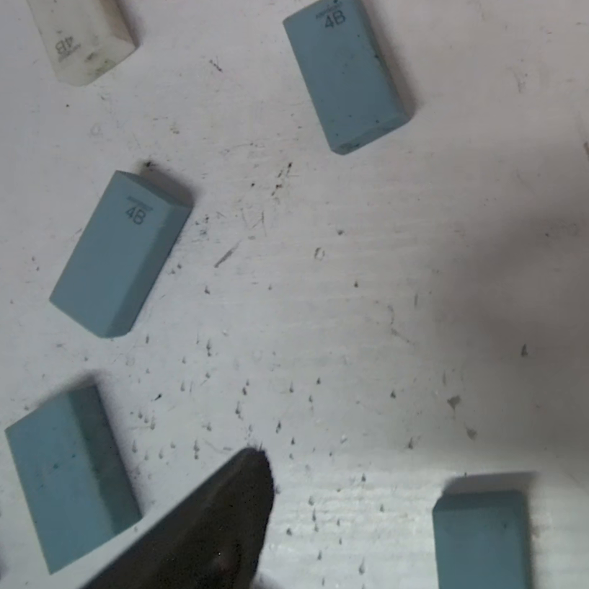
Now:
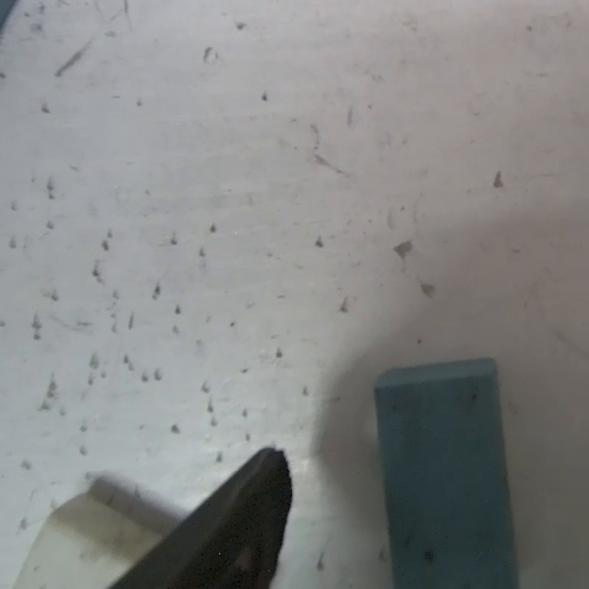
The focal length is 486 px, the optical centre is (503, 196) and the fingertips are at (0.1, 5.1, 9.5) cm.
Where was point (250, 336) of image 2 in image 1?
[343, 464]
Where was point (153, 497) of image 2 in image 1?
[272, 584]
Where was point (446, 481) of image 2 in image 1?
out of view
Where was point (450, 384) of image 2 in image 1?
[489, 510]
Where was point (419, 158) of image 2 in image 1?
[466, 332]
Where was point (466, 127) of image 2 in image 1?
[500, 309]
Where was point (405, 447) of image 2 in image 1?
[454, 557]
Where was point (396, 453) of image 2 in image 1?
[448, 561]
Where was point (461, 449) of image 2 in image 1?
[496, 565]
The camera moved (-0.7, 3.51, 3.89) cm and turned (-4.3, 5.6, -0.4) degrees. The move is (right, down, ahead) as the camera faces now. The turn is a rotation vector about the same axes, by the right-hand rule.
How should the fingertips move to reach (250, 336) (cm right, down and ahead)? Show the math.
Same point in image 1: (343, 464)
Lens distortion: small, but non-square pixels can throw off triangulation
Depth by eye ≈ 10.8 cm
Right of the camera ≈ -5.6 cm
Down from the camera ≈ 2.9 cm
Offset = (right, down, depth) - fingertips = (-5.6, 2.9, 10.8) - (0.1, 5.1, 9.5) = (-5.7, -2.2, 1.3) cm
Between the fingers? no
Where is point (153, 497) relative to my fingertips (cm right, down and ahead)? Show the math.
Same point in image 1: (272, 584)
Lens distortion: small
Without the rotation = (272, 584) rotated by (4.3, -5.6, 0.4) degrees = (223, 544)
Disparity in x = 223 - 153 = 70 px
Pixels from centre = 223 - 503 = -280 px
Depth = (focal length × move right - pixels from centre × move ahead) / disparity = (486 × (-0.7) - (-280) × 3.89) / 70 = (-340.2 - (-1089.2)) / 70 = 749 / 70 = 10.7 cm
Right of the camera ≈ -7.7 cm
Down from the camera ≈ 6.2 cm
Offset = (right, down, depth) - fingertips = (-7.7, 6.2, 10.7) - (0.1, 5.1, 9.5) = (-7.8, 1.1, 1.2) cm
Between the fingers? no
